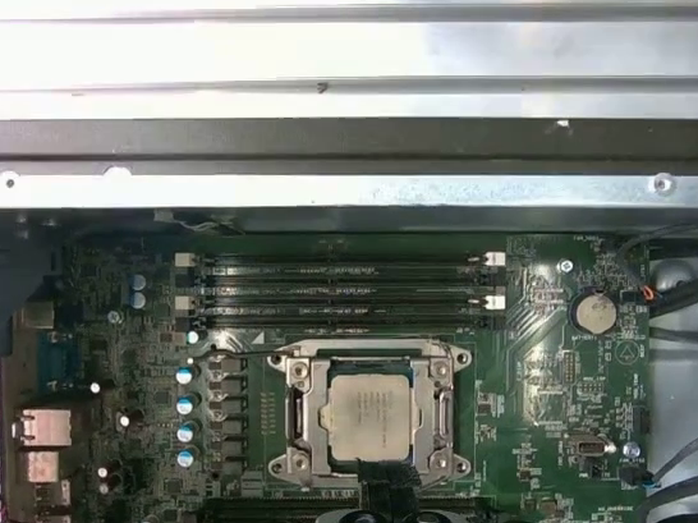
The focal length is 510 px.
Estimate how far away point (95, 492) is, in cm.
26.0
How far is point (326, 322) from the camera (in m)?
0.259
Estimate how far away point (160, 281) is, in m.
0.261
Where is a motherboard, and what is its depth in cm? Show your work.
Position in the image: (223, 375)
Edge pixels: (20, 416), (646, 390)
Apparent size = √((646 − 20)² + (416 − 390)²) = 627 px
True size ≈ 30.8 cm
Distance = focal length × true size ÷ apparent size = 510 × 30.8 ÷ 627 = 25.1 cm
